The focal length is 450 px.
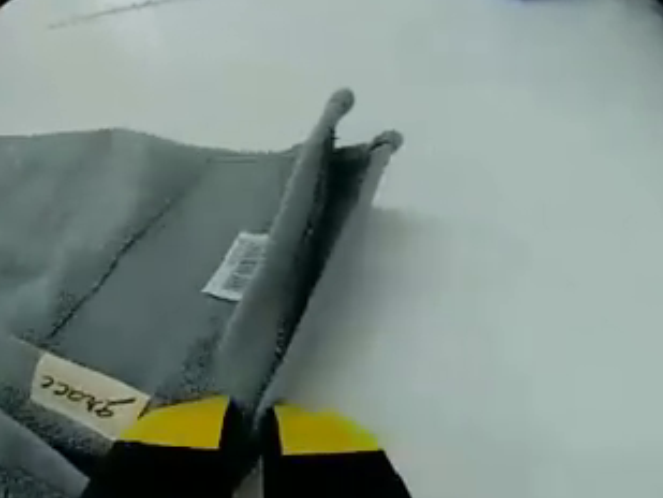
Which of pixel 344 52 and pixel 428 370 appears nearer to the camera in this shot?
pixel 428 370

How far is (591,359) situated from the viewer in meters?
0.135

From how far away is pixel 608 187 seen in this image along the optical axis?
0.177 m

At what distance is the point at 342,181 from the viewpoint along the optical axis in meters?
0.170

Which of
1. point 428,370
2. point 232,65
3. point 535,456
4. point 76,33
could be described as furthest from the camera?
point 76,33

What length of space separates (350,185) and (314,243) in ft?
0.110

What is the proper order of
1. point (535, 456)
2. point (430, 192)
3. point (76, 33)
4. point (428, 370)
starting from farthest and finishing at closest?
point (76, 33) > point (430, 192) > point (428, 370) > point (535, 456)

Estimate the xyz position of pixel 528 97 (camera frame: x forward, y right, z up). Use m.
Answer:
(0.223, 0.112, 0.077)

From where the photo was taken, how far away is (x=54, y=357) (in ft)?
0.475

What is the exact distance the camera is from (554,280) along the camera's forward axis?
0.512ft

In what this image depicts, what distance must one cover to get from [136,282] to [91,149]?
5.12 inches

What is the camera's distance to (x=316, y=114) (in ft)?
0.782

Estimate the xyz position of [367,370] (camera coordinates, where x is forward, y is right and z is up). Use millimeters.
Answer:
(147, 13, -40)

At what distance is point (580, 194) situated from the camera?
178mm

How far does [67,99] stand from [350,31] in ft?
0.774

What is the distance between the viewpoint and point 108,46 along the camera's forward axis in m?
0.368

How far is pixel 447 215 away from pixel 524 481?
0.108 metres

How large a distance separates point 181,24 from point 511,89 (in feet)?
0.991

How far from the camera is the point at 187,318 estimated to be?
14.1cm

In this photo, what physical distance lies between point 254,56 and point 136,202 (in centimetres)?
16.0

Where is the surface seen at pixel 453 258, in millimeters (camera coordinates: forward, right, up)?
(169, 47, -5)

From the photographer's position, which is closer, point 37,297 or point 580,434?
point 580,434

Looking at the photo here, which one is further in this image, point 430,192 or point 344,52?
point 344,52
